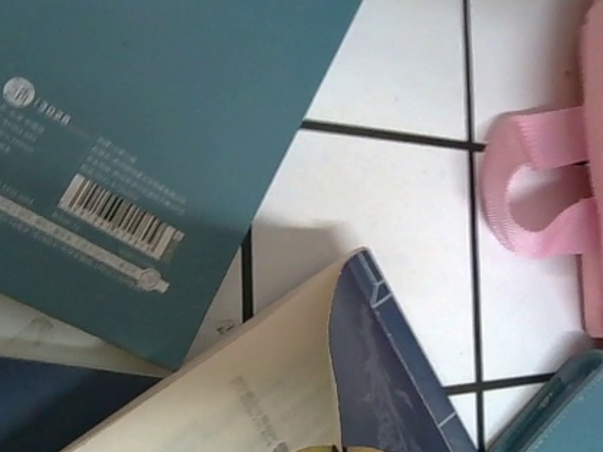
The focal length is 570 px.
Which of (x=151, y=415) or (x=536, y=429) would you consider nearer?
(x=151, y=415)

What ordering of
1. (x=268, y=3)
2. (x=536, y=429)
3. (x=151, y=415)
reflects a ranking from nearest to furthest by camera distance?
(x=151, y=415), (x=268, y=3), (x=536, y=429)

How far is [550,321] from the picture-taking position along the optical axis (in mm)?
248

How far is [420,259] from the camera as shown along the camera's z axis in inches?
8.69

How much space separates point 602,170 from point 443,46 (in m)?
0.082

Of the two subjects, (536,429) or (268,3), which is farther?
(536,429)

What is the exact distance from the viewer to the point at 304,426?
16.5 cm

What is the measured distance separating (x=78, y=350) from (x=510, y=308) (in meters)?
0.171

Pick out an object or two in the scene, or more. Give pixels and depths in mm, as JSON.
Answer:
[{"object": "navy book", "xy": [377, 369], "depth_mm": 178}]

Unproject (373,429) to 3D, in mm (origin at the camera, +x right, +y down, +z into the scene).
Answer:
(23, 64, 174)

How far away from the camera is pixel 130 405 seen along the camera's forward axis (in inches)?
6.11

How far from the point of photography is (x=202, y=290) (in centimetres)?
17.3

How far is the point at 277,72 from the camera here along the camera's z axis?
18.8 cm

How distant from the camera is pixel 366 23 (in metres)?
0.222

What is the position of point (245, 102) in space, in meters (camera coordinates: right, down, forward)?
(-0.017, -0.038, 0.182)

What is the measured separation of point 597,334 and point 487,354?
61 mm

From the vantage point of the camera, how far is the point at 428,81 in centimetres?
23.2

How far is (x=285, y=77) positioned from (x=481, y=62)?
10.3cm
